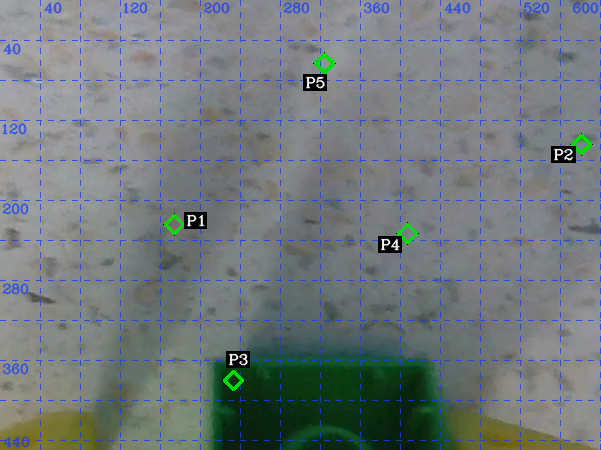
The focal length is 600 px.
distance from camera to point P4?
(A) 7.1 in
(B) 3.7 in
B

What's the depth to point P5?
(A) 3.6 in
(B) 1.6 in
A

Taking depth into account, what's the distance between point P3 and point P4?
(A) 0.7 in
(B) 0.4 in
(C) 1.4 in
C

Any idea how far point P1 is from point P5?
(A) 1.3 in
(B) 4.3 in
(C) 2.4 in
A

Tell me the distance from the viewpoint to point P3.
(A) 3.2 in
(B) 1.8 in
A

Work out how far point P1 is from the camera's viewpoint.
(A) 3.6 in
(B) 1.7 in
A

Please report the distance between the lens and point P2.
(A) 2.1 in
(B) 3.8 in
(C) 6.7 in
B

